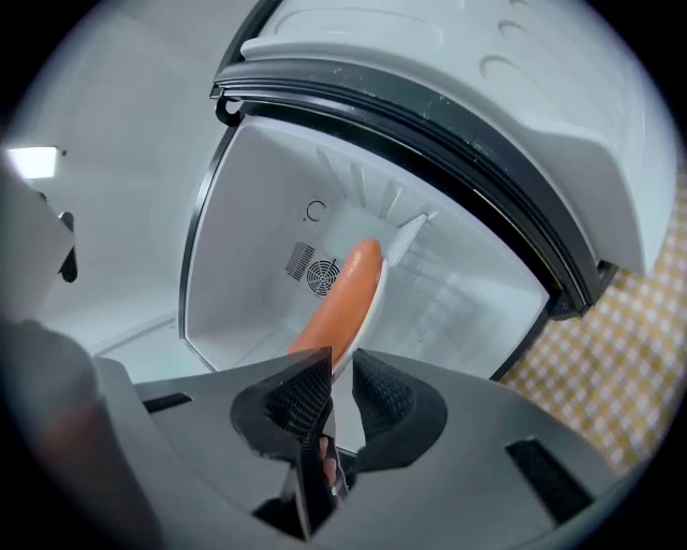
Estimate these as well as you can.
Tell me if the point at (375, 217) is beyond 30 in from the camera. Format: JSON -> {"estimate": false}
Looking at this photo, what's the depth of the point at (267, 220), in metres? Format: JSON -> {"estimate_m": 0.286}
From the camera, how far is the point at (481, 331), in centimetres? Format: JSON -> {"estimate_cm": 18.5}
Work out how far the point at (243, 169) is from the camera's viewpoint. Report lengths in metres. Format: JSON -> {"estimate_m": 0.173}
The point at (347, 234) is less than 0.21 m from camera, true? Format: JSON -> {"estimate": false}
